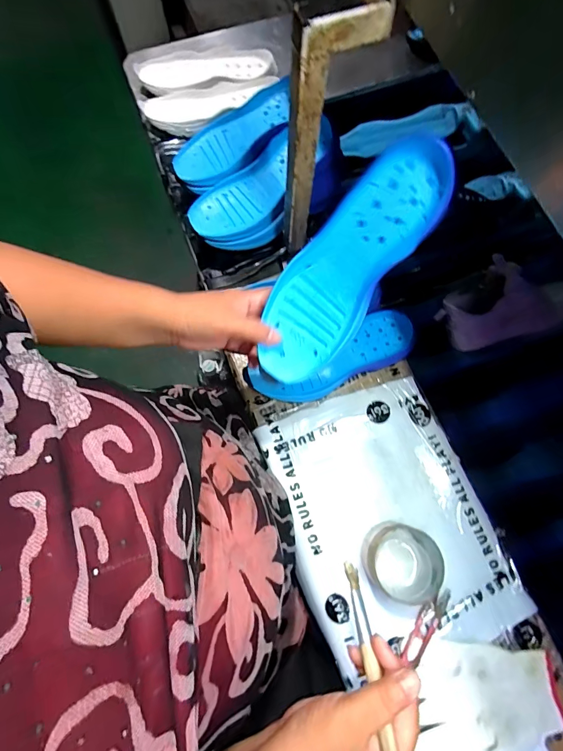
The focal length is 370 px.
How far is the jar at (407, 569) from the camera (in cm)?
45.0
